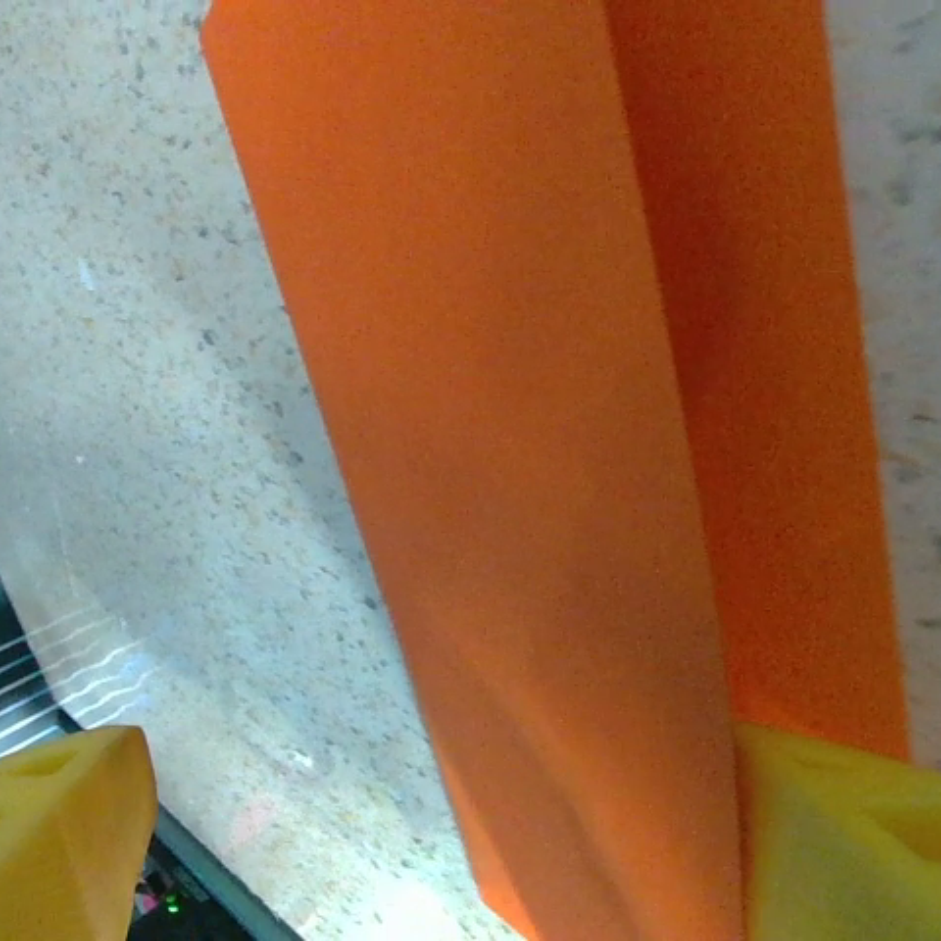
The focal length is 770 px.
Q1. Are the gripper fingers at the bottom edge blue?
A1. No, the gripper fingers are yellow.

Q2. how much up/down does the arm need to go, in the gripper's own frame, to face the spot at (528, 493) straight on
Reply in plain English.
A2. The gripper's vertical error to the spot at (528, 493), expressed in its own frame, is 2.0 cm up.

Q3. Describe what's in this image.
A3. A wrist camera view shows yellow gripper fingers at a folded orange sheet-like item on a pale speckled surface, with a dark area at the lower left.

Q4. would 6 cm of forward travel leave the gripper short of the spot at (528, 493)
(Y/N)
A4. N

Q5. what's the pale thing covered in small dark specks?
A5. A speckled countertop or similar surface

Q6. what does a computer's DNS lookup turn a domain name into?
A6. An IP address

